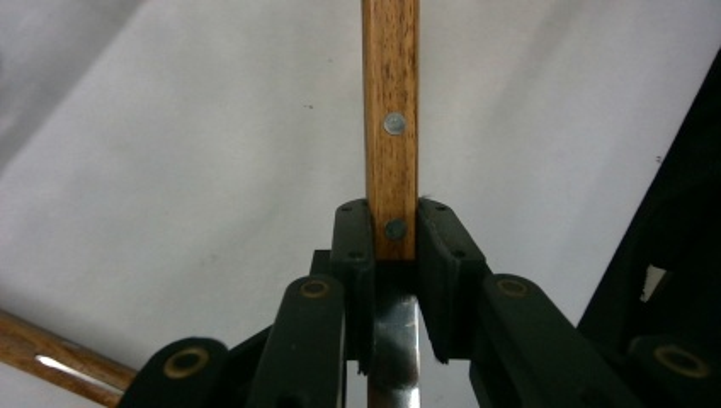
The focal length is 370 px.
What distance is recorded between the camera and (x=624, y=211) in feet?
0.52

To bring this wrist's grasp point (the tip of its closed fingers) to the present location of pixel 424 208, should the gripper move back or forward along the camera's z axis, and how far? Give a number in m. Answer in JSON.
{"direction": "back", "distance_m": 0.023}

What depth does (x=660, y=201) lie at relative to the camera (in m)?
0.21

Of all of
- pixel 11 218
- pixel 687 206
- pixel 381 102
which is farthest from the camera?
pixel 687 206

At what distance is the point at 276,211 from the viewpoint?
139 mm

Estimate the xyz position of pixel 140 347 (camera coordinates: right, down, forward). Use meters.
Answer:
(-0.077, 0.050, 0.128)

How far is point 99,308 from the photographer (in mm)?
128

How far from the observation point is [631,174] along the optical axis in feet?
0.53

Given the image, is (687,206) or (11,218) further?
(687,206)

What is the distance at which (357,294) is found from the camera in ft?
0.24

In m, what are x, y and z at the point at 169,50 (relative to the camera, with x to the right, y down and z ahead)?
(-0.073, -0.059, 0.140)

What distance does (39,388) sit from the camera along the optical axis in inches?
4.84

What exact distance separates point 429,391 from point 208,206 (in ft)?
0.35

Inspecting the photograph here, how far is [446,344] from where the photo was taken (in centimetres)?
7.4

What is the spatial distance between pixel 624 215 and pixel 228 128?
6.64 inches

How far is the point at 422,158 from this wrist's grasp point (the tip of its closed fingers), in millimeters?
46

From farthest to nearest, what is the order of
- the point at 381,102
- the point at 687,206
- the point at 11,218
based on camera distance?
1. the point at 687,206
2. the point at 11,218
3. the point at 381,102

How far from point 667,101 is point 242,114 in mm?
188

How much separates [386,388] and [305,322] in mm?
37

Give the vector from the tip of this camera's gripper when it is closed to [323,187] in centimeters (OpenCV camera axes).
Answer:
(-2.4, -1.4, 2.9)

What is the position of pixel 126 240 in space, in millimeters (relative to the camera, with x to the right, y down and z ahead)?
(-84, 13, 131)

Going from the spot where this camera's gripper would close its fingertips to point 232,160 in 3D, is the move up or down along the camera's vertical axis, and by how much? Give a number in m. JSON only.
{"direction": "up", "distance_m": 0.024}

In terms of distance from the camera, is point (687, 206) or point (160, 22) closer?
point (160, 22)

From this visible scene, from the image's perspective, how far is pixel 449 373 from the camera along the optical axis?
13.9 centimetres

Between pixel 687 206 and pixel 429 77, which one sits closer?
pixel 429 77

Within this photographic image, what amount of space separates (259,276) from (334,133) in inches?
2.41

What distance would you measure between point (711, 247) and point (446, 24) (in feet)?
0.64
